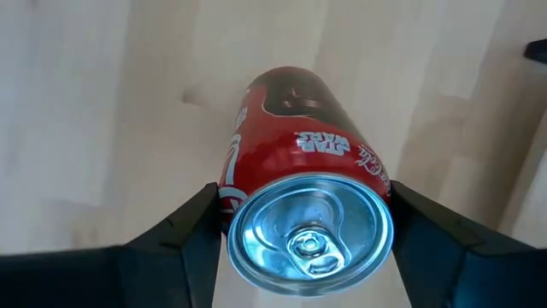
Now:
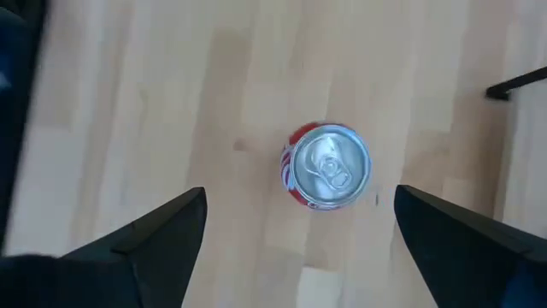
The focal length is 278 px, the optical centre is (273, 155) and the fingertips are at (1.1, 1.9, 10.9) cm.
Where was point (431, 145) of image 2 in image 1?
[442, 115]
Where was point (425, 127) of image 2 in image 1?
[440, 90]
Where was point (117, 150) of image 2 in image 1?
out of view
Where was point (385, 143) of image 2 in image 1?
[387, 108]
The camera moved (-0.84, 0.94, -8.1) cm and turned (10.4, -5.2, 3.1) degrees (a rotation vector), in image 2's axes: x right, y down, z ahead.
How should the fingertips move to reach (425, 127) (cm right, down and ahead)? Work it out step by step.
Match in image 1: (440, 90)
Lens distortion: small
Corrected for the turn = (440, 90) rotated by (-10.4, 5.2, -3.1) degrees = (468, 129)
Shift in x = 468 - 425 = 43 px
Pixels from centre = 468 - 273 = 195 px
Depth = (focal length * move right - pixels from centre * move ahead) / shift = (278 * (-0.84) - 195 * (-8.1)) / 43 = (-233.52 - (-1579.5)) / 43 = 1345.98 / 43 = 31.3 cm
Right of the camera = (x - centre x) * depth / focal length = (425 - 273) * 31.3 / 278 = 17.1 cm
Down from the camera = (y - centre y) * depth / focal length = (127 - 155) * 31.3 / 278 = -3.2 cm
Offset = (right, down, depth) - fingertips = (17.1, -3.2, 31.3) - (1.1, 1.9, 10.9) = (16.0, -5.1, 20.4) cm
Between the fingers? no
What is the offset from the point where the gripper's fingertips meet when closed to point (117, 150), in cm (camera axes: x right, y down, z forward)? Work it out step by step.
Match in image 1: out of view, so can't triangulate
Depth ≈ 30.5 cm
Right of the camera ≈ -17.3 cm
Down from the camera ≈ -0.6 cm
Offset = (right, down, depth) - fingertips = (-17.3, -0.6, 30.5) - (1.1, 1.9, 10.9) = (-18.4, -2.5, 19.6) cm
Between the fingers? no
